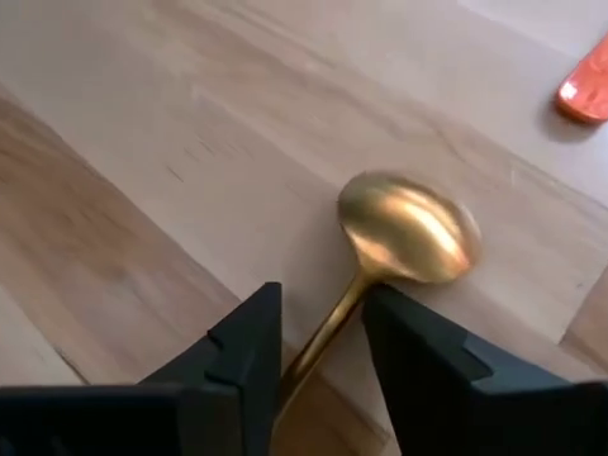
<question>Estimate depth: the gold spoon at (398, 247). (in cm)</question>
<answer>around 10.6 cm</answer>
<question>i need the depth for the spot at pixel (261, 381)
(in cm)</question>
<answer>around 6.9 cm</answer>
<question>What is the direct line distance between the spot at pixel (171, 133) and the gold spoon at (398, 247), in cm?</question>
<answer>around 8.1 cm</answer>
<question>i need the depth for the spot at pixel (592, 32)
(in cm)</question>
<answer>around 14.3 cm</answer>
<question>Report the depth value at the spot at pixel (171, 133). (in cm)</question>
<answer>around 13.3 cm</answer>
